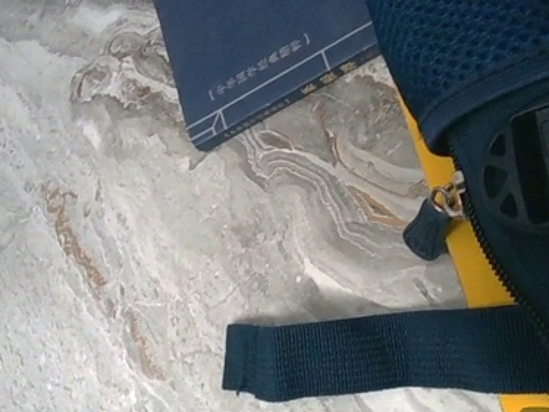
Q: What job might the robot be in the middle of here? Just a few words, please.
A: Possibly packing or unpacking a bag
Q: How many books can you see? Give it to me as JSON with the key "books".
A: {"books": 1}
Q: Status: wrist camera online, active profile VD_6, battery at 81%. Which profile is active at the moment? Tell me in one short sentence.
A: The active profile is VD_6.
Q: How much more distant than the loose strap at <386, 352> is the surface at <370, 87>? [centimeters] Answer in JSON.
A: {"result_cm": 2.9}
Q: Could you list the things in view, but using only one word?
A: Belongings
